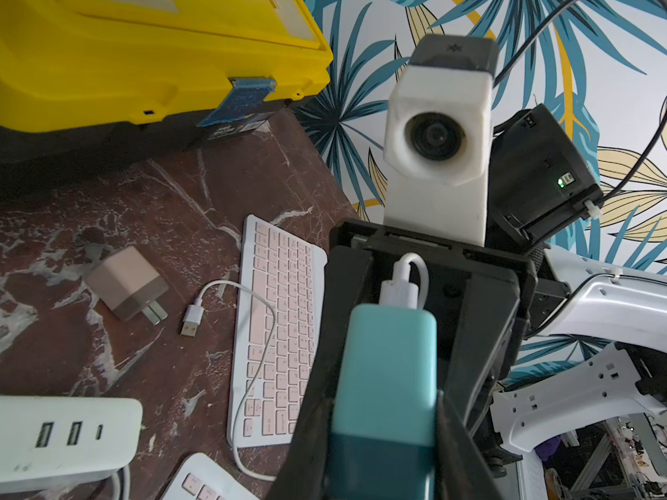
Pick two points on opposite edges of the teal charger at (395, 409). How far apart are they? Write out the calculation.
Real size: about 2.5 cm
Opposite edges: (334, 405), (434, 413)
Apparent size = sqrt((434 - 334)^2 + (413 - 405)^2) = 100 px
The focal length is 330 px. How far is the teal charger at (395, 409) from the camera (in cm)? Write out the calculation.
Depth = focal length * real size / apparent size = 330 * 2.5 / 100 = 8.2 cm
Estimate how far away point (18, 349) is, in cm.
22.0
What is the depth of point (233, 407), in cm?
31.7
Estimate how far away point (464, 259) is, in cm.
15.0
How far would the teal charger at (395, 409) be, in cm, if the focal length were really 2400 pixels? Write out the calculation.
Depth = focal length * real size / apparent size = 2400 * 2.5 / 100 = 60.0 cm
